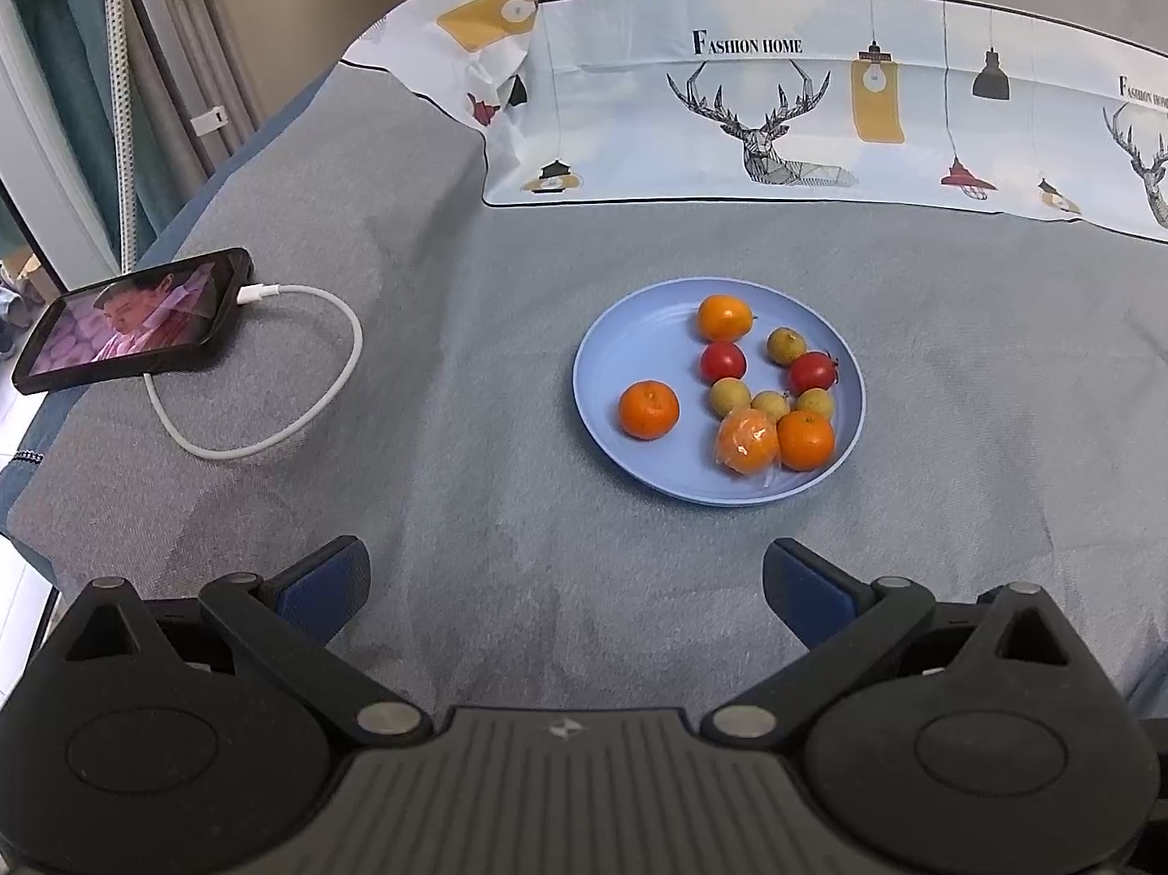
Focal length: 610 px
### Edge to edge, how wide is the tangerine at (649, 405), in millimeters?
approximately 38 millimeters

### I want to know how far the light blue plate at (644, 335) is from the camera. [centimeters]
approximately 43.1 centimeters

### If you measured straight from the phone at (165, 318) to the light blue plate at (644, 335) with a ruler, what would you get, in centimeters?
approximately 31.1 centimeters

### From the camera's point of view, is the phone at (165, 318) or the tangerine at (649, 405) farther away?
the tangerine

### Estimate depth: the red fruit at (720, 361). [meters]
approximately 0.396 meters

